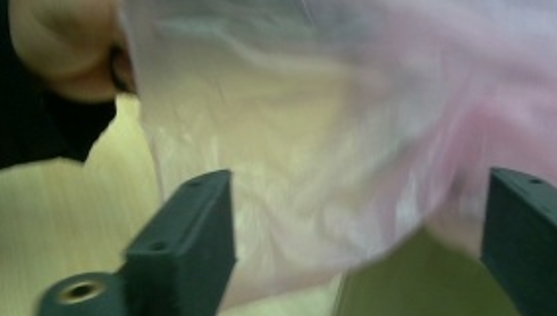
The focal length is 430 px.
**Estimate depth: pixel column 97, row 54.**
Approximately 209 mm.

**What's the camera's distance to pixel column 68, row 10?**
Approximately 182 mm.

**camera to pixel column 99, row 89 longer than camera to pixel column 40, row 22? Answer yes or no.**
Yes.

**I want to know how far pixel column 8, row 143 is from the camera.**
Approximately 261 mm.

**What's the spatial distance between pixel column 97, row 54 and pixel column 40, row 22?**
Approximately 25 mm.

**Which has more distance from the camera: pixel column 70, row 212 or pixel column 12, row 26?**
Pixel column 70, row 212.

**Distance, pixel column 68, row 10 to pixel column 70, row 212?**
Approximately 224 mm.

